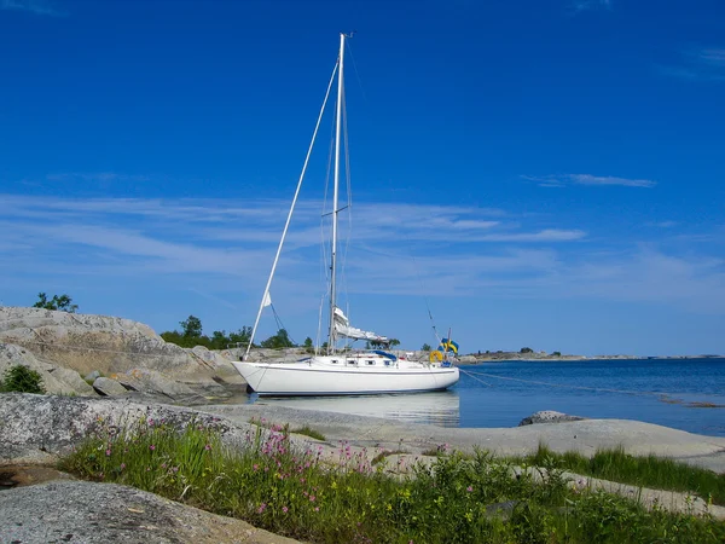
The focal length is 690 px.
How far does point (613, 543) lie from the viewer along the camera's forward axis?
5.81 meters

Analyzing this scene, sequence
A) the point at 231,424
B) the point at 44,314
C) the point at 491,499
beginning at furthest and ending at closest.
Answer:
the point at 44,314, the point at 231,424, the point at 491,499

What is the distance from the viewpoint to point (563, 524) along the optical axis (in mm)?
5926

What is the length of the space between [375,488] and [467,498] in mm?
1081

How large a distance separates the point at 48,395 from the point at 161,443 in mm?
2389

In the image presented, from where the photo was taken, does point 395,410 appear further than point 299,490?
Yes

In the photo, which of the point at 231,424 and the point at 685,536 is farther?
the point at 231,424

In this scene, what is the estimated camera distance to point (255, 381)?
39.3 meters

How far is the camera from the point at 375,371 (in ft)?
133

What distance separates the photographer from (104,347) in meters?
37.8

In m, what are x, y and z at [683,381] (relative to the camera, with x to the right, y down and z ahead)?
(32.55, 11.10, 70.50)

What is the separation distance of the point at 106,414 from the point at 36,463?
0.94 metres

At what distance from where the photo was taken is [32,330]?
3497 cm

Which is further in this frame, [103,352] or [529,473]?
[103,352]

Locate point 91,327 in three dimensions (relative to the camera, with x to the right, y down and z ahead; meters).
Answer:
(-15.74, 3.19, 40.31)

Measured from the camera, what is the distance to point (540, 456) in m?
11.9

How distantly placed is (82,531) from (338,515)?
206 cm

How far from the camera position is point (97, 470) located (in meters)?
6.63

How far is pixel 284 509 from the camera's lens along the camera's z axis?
5469 millimetres

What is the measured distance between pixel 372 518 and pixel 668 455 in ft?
36.8

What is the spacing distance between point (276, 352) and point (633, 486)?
62.8 meters

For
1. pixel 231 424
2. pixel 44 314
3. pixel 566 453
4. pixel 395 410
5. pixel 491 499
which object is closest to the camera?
pixel 491 499

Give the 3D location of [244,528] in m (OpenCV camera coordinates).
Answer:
(-0.90, 1.96, 5.31)
